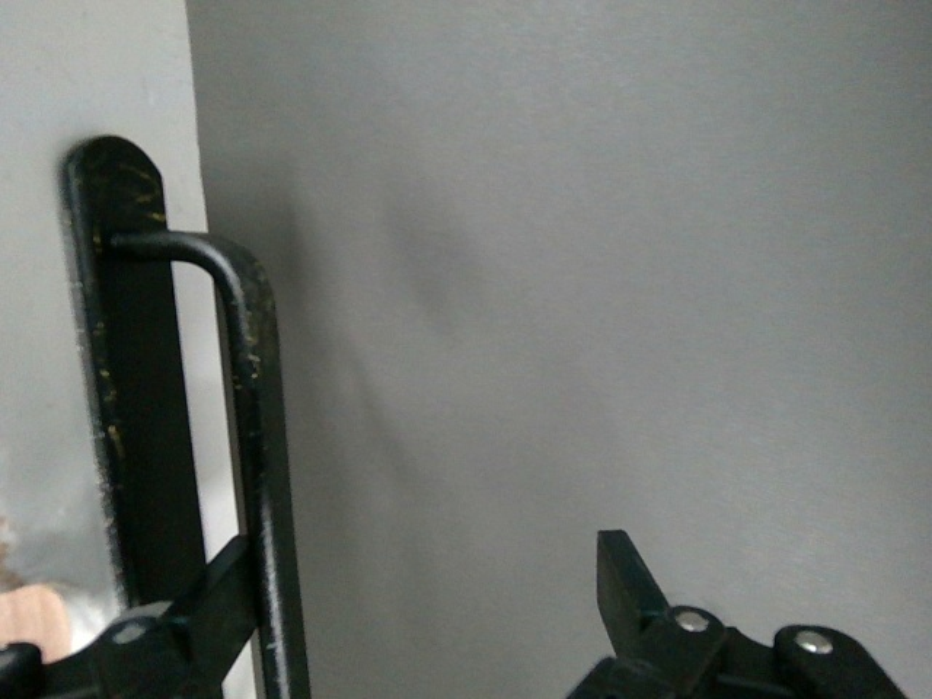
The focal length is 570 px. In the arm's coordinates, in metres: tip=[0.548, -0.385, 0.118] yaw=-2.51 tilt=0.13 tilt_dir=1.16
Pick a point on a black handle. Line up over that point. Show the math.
Black handle: at (255, 423)
Going straight down, the gripper lands at: (478, 440)
Error right in the picture ≈ -0.032 m
Error up in the picture ≈ 0.054 m
Picture right, in the arm's axes = (cos(yaw), sin(yaw)) = (cos(-2.51), sin(-2.51)) = (-0.807, -0.590)
Picture up, in the arm's axes = (-sin(yaw), cos(yaw)) = (0.590, -0.807)
Move = error right × picture right + error up × picture up = -0.032 × (-0.807, -0.590) + 0.054 × (0.590, -0.807) = (0.058, -0.025) m
Target = tip + move = (0.548, -0.385) + (0.058, -0.025) = (0.606, -0.410) m
Length of the move = √(0.058² + (-0.025)²) = 0.063 m
Lined up to begin with (within 0.02 m)? 0.063 ≥ 0.02, so no
